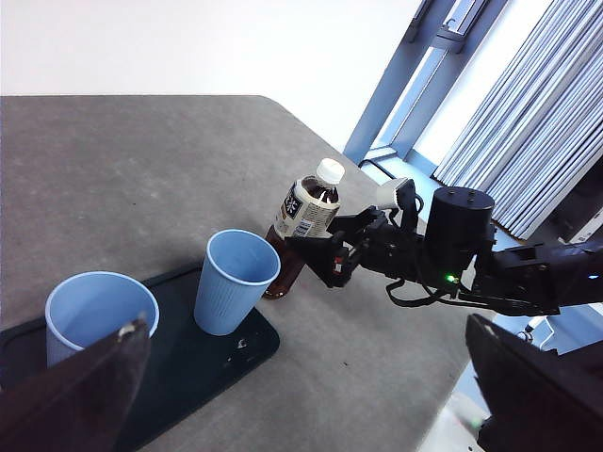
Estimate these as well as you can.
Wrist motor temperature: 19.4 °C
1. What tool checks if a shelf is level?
A spirit level.
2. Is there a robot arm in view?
Yes, a black robot arm is reaching in from the right.
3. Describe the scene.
A black robot arm reaches over a dark table toward a bottle with a white cap. Two light blue cups stand nearby, along with a flat black item on the table. A window and blinds are visible in the background.
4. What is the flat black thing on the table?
It looks like a flat black tray or mat.
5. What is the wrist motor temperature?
The wrist motor temperature is 19.4 °C.
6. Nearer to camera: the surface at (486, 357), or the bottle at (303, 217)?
The surface at (486, 357).
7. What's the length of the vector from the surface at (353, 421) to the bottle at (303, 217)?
Around 9.8 in.
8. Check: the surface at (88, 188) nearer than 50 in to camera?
Yes.
